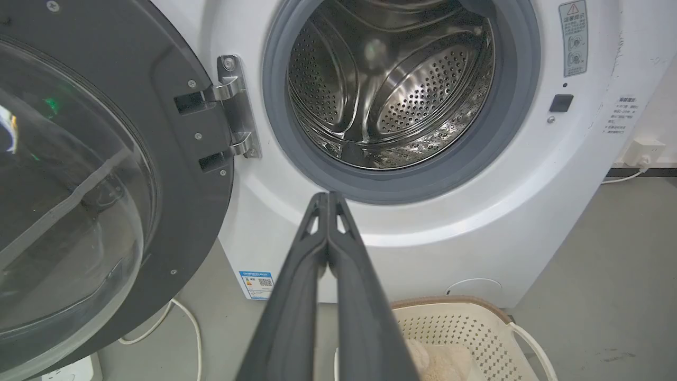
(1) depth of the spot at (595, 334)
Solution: approx. 20.5 in
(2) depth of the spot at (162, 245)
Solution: approx. 12.7 in
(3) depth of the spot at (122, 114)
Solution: approx. 9.5 in
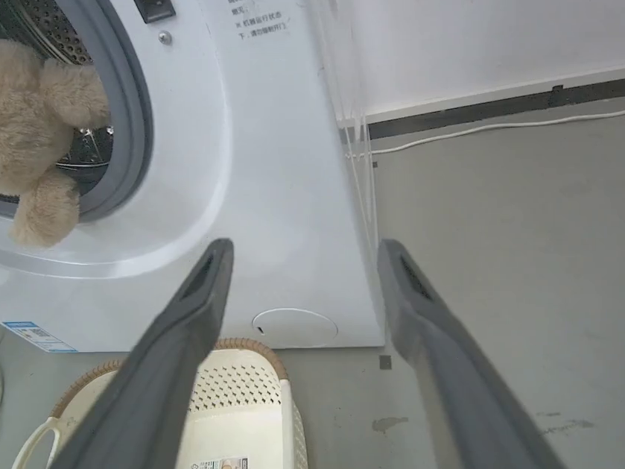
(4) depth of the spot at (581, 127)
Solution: approx. 28.9 in
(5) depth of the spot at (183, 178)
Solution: approx. 12.9 in
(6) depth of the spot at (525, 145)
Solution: approx. 29.3 in
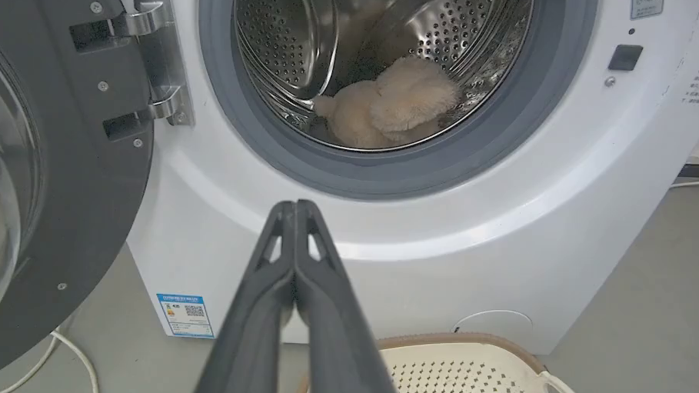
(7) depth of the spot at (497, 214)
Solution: approx. 17.8 in
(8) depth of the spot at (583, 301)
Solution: approx. 20.9 in
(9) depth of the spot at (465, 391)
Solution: approx. 21.3 in
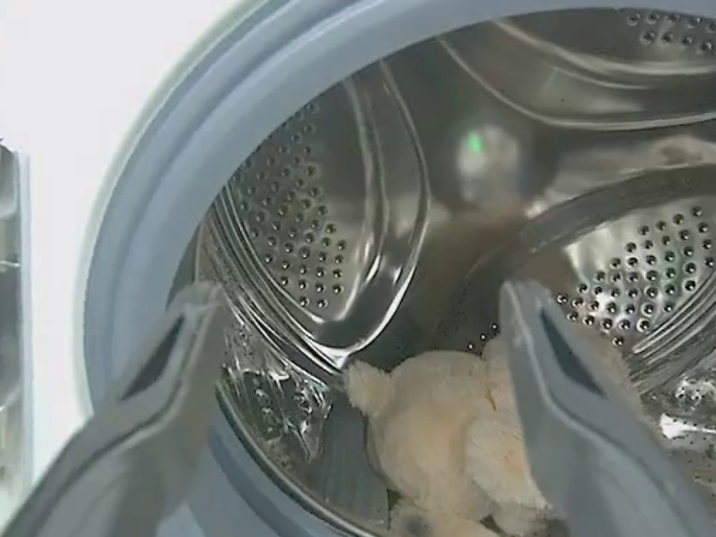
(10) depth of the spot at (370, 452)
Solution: approx. 21.3 in
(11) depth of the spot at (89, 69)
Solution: approx. 8.2 in
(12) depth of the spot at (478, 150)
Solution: approx. 22.9 in
